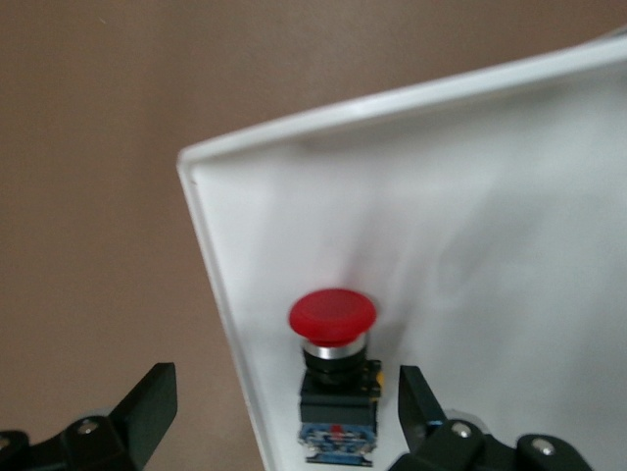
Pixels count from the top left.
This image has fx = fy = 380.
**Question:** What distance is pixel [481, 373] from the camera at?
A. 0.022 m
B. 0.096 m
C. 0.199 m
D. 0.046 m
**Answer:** C

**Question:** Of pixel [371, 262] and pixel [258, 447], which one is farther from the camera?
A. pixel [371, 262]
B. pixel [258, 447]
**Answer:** B

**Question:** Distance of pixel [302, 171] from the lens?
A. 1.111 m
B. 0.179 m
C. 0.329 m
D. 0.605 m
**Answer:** B

